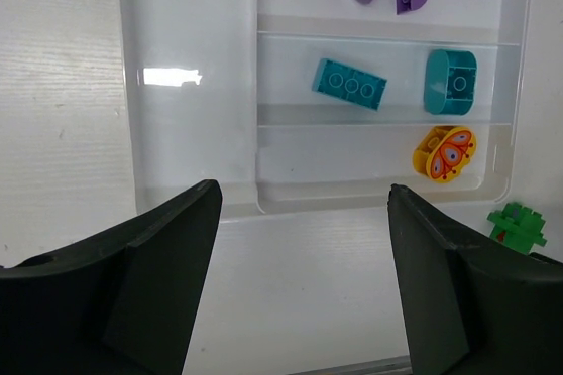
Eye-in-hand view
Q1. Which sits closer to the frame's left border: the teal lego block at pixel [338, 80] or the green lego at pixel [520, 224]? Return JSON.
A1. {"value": "the teal lego block"}

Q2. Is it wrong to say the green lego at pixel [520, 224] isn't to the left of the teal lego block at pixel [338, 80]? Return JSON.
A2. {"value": "no"}

